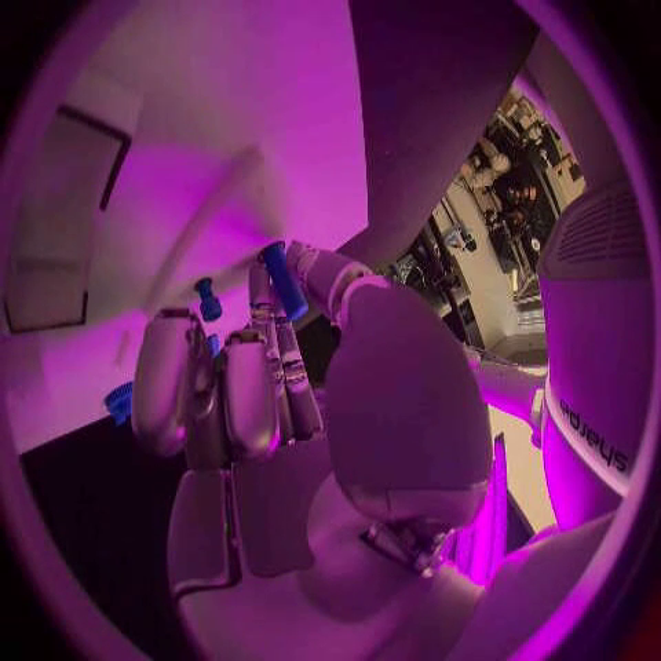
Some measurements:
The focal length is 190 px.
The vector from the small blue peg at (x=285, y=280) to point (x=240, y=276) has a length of 3.9 cm.
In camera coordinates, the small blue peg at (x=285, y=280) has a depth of 11.6 cm.
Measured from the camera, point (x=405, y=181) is 15.7 cm away.
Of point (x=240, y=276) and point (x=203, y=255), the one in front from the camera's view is point (x=203, y=255).
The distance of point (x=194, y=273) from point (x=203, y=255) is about 1.2 cm.
